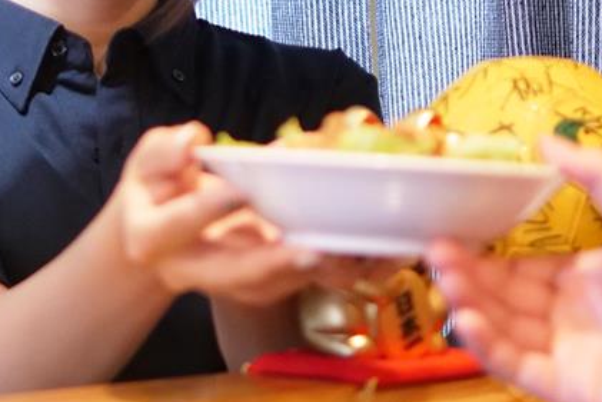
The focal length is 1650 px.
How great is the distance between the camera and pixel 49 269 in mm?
1267

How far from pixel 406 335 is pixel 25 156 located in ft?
1.90

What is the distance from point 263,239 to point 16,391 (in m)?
0.43

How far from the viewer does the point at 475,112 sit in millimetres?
1358

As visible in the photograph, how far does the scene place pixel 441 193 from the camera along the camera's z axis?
36.1 inches

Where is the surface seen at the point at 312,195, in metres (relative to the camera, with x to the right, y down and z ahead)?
(0.01, 0.00, 0.93)

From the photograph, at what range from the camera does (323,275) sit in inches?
42.4

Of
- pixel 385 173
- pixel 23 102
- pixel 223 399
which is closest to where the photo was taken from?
pixel 385 173

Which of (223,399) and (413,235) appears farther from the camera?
(223,399)

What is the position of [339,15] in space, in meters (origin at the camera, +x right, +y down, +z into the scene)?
(0.06, -0.29, 2.57)

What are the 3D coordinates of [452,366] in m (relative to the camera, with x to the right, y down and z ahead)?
(0.12, 0.13, 1.30)

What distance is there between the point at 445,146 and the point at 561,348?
0.15m

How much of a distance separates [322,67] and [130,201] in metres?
0.97

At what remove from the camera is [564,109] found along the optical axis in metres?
1.35

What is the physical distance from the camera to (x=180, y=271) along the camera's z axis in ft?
3.39

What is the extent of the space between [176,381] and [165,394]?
0.29 feet

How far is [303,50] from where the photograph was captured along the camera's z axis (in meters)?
1.97

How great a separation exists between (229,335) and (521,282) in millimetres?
405

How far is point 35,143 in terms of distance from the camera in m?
1.74

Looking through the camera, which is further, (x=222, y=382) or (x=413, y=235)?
(x=222, y=382)

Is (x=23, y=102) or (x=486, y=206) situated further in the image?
(x=23, y=102)

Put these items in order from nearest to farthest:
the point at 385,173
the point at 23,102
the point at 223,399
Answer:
1. the point at 385,173
2. the point at 223,399
3. the point at 23,102

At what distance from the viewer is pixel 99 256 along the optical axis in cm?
120
